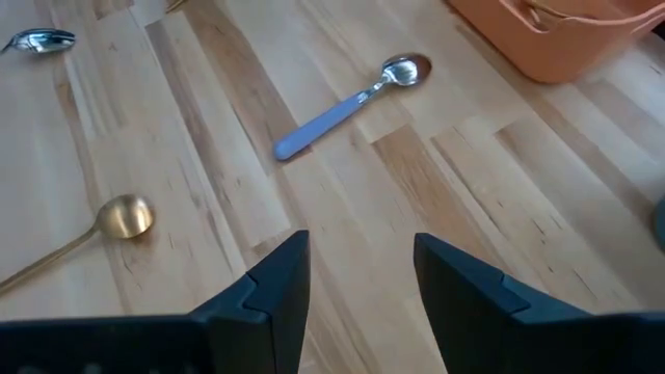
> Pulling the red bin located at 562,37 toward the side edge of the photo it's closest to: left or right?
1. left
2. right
2
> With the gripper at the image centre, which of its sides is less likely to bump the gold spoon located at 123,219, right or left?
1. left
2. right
2
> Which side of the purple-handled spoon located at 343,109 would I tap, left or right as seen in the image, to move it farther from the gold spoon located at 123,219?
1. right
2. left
2
